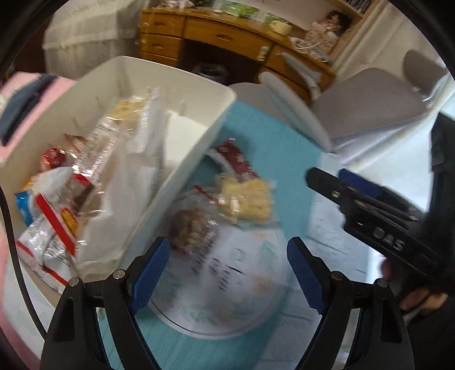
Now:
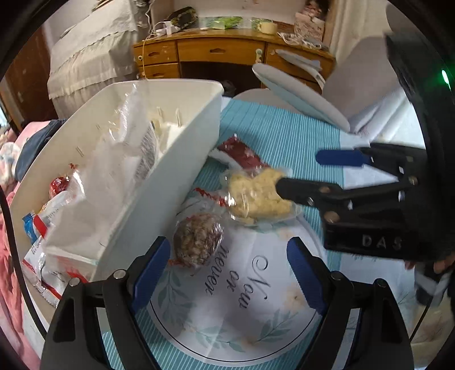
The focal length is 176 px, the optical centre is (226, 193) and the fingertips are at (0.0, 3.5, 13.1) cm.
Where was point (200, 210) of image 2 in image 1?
[194, 204]
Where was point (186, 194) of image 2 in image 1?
[182, 187]
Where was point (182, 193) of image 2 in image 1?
[180, 187]
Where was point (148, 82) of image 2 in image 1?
[161, 68]
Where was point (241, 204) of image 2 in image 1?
[230, 205]
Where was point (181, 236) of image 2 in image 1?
[178, 226]
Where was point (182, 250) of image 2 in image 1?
[179, 239]
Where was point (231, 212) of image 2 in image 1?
[220, 210]
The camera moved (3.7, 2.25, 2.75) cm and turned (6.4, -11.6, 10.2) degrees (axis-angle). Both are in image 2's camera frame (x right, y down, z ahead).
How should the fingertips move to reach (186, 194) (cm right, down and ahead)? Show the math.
In image 1: (182, 187)
Lens distortion: small
Corrected for the turn = (182, 187) rotated by (-6.4, 11.6, -10.2) degrees = (220, 211)
Disparity in x = 220 - 186 = 34 px
Pixels from centre = 220 - 226 = -6 px
Depth = (focal length * move right - pixels from centre * move ahead) / disparity = (176 * 3.7 - (-6) * 2.75) / 34 = (651.2 - (-16.5)) / 34 = 667.7 / 34 = 19.6 cm
Right of the camera = (x - centre x) * depth / focal length = (186 - 226) * 19.6 / 176 = -4.5 cm
Down from the camera = (y - centre y) * depth / focal length = (194 - 193) * 19.6 / 176 = 0.1 cm
Offset = (right, down, depth) - fingertips = (-4.5, 0.1, 19.6) - (0.0, 3.5, 13.1) = (-4.5, -3.4, 6.5) cm
Would the fingertips close on that exact spot? no
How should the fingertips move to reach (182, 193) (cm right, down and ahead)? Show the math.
In image 1: (180, 187)
Lens distortion: small
Corrected for the turn = (180, 187) rotated by (-6.4, 11.6, -10.2) degrees = (218, 211)
Disparity in x = 218 - 182 = 36 px
Pixels from centre = 218 - 226 = -8 px
Depth = (focal length * move right - pixels from centre * move ahead) / disparity = (176 * 3.7 - (-8) * 2.75) / 36 = (651.2 - (-22)) / 36 = 673.2 / 36 = 18.7 cm
Right of the camera ≈ -4.8 cm
Down from the camera ≈ 0.1 cm
Offset = (right, down, depth) - fingertips = (-4.8, 0.1, 18.7) - (0.0, 3.5, 13.1) = (-4.8, -3.4, 5.6) cm
Would the fingertips close on that exact spot? no
